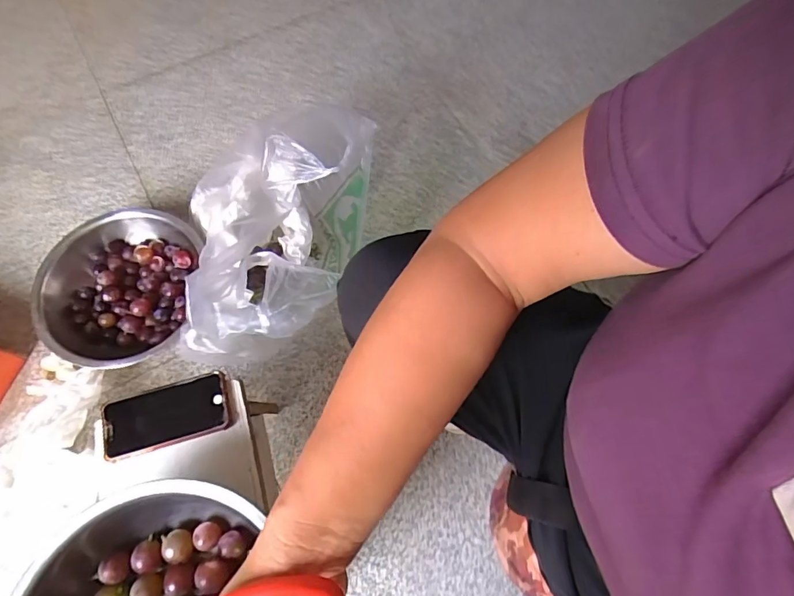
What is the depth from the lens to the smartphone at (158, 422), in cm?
52.2
